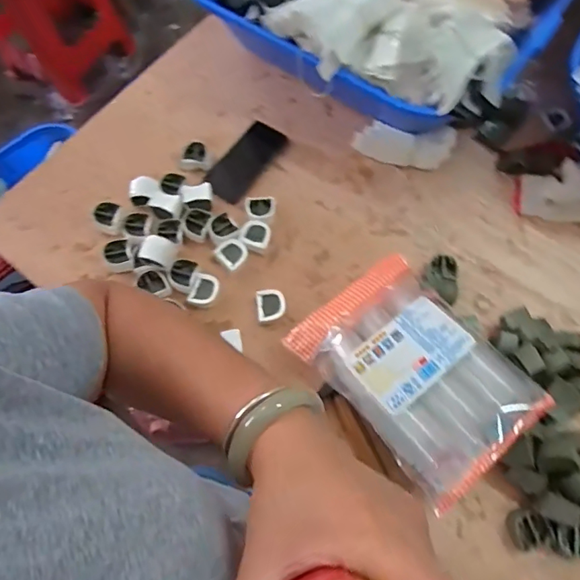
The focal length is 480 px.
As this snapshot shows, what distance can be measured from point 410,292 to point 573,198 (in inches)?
12.83

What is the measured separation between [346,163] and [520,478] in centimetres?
54.1

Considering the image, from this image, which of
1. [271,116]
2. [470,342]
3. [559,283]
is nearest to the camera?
[470,342]

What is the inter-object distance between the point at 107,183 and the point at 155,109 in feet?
0.592

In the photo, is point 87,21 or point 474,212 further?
point 87,21

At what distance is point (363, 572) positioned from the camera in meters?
0.212

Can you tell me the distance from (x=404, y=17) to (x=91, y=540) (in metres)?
0.763

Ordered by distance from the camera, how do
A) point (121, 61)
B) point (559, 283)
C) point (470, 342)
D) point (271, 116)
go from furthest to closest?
point (121, 61) → point (271, 116) → point (559, 283) → point (470, 342)

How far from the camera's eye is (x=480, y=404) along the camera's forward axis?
0.604 metres

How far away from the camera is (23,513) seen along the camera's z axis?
212mm

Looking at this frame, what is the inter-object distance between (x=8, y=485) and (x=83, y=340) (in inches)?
5.27

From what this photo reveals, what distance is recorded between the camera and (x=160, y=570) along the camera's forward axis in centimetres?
23.4

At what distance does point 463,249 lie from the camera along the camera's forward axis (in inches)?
31.68

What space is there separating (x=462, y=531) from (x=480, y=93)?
1.927 feet

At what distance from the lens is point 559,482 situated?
2.102 feet

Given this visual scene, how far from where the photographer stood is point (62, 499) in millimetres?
225

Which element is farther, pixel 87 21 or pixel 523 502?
pixel 87 21

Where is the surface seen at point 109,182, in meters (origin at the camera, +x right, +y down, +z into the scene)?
(-0.334, -0.203, 0.880)

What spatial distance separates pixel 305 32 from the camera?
72.0cm

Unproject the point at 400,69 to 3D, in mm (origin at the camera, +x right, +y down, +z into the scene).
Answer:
(161, -324, 674)

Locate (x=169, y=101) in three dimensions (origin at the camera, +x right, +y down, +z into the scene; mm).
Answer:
(-238, -374, 921)

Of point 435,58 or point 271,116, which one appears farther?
point 271,116

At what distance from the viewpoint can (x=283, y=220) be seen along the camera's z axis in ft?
2.651
